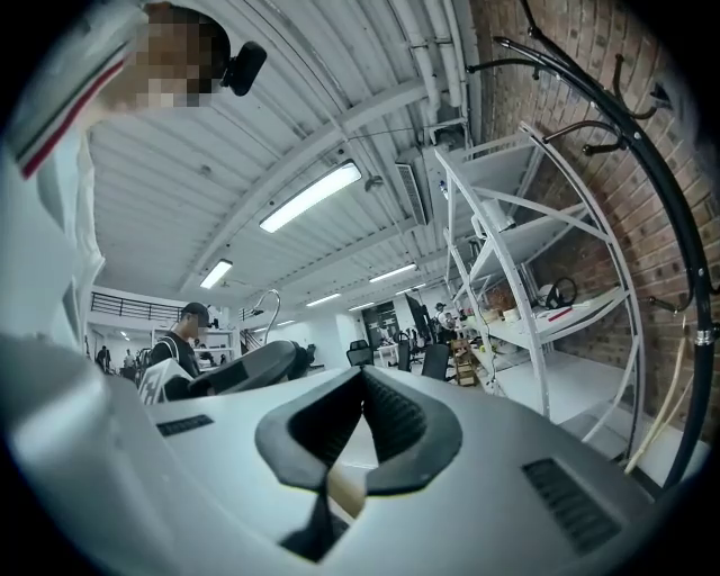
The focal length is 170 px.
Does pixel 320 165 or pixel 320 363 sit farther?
pixel 320 363

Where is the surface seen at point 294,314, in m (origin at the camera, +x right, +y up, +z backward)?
(-1.732, -0.791, -4.198)

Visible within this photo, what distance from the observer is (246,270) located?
3.250 m

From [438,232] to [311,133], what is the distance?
3072 mm

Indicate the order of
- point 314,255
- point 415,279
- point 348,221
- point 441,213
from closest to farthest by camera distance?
1. point 441,213
2. point 348,221
3. point 314,255
4. point 415,279

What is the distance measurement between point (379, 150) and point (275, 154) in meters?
1.089

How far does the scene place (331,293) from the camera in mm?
4314

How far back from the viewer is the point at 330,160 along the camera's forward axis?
157.6 cm

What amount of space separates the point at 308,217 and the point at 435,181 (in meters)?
1.772

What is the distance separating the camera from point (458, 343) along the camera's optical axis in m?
2.872

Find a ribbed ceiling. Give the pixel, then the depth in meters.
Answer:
(225,147), 1.081 meters

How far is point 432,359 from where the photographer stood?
147.4cm

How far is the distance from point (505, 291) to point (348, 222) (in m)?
2.347

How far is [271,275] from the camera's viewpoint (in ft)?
12.326

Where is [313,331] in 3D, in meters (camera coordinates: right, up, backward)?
(-1.293, -1.281, -4.415)

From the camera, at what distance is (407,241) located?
3.562 meters

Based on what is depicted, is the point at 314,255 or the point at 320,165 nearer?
the point at 320,165

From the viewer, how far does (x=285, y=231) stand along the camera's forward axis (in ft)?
8.180
